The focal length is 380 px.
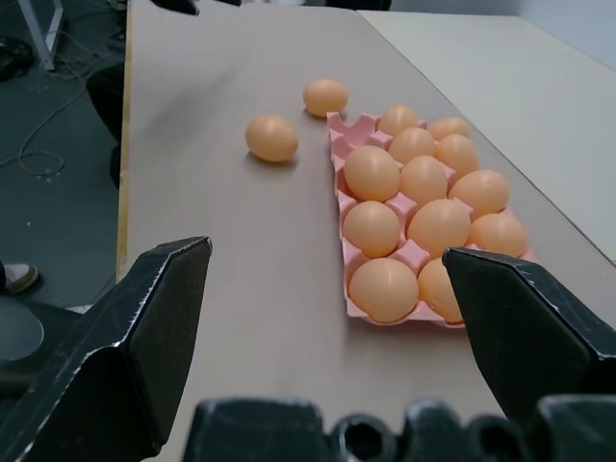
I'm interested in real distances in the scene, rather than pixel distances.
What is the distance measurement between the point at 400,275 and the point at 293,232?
10.1 centimetres

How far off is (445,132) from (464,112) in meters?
0.145

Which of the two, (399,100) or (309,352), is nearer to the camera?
(309,352)

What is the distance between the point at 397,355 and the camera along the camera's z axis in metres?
0.236

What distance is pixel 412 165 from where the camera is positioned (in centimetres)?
30.0

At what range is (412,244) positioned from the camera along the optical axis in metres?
0.256

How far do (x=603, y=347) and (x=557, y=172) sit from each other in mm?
415

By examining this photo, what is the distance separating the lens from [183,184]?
319 millimetres

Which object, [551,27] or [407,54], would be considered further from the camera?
[551,27]

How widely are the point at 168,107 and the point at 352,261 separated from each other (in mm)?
277

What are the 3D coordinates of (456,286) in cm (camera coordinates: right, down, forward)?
(3.9, 1.5, 9.7)

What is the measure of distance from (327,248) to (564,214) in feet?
0.768

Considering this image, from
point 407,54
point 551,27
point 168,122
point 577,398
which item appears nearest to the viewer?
point 577,398

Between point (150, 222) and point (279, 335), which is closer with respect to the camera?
point (279, 335)

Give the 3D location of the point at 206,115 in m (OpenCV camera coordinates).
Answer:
(-0.102, -0.118, 0.396)

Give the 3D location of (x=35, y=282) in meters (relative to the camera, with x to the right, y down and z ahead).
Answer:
(-0.778, 0.157, 1.085)

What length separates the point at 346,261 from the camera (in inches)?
9.61

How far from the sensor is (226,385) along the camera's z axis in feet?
0.686

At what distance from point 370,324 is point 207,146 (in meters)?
0.224

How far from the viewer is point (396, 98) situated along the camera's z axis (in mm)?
476

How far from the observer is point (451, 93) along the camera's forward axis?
1.659 ft

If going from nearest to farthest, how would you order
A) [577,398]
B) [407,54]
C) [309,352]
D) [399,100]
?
[577,398] → [309,352] → [399,100] → [407,54]

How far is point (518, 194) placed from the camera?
0.364m
